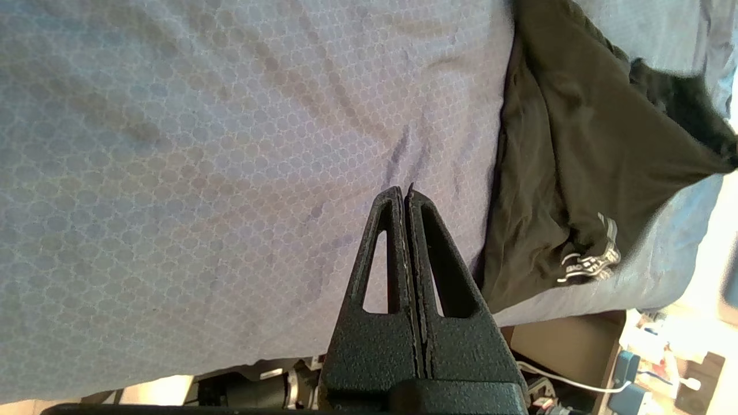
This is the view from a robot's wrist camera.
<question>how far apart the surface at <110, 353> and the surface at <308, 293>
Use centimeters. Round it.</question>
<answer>They're about 11 centimeters apart.</answer>
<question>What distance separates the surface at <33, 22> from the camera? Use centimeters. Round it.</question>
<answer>Roughly 14 centimeters.</answer>
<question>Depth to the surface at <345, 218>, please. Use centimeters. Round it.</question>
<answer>That's 25 centimeters.</answer>
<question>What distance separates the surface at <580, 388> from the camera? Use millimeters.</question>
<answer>Close to 1200 millimeters.</answer>
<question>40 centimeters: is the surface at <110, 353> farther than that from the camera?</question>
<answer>No</answer>
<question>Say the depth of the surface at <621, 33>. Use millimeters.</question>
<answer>466 millimeters.</answer>
